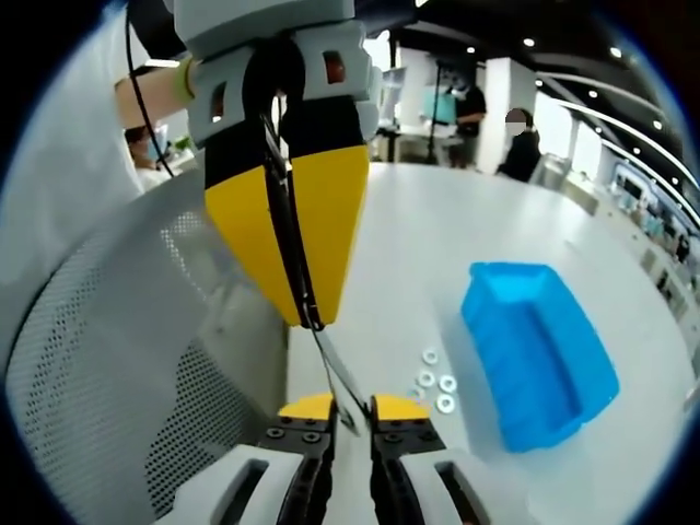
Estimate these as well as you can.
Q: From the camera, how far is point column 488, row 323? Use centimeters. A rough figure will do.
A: 17 cm
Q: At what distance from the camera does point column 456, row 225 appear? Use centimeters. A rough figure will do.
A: 36 cm
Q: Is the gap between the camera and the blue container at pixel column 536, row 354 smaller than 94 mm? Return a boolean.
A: false
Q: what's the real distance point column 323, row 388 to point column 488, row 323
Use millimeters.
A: 142 mm
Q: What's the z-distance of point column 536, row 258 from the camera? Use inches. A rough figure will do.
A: 12 in
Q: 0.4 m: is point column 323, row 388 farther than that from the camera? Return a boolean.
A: false
